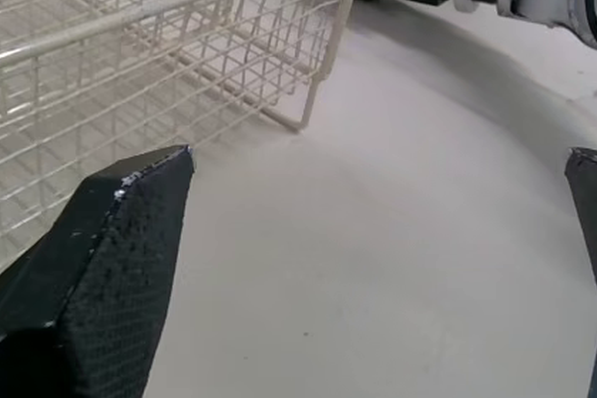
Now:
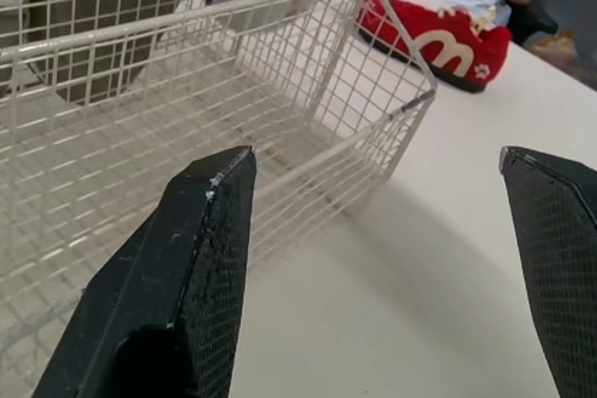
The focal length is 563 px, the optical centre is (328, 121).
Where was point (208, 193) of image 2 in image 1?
on the gripper
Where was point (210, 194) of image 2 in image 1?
on the gripper
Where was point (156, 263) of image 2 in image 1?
on the gripper
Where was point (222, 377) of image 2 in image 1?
on the gripper
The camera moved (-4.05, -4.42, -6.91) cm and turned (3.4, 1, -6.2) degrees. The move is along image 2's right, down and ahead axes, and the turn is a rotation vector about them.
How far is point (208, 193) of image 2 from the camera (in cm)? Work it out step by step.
Same point in image 1: it moves with the camera, so can't triangulate
Estimated depth ≈ 7.6 cm
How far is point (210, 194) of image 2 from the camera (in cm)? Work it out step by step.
Same point in image 1: it moves with the camera, so can't triangulate
Estimated depth ≈ 7.6 cm
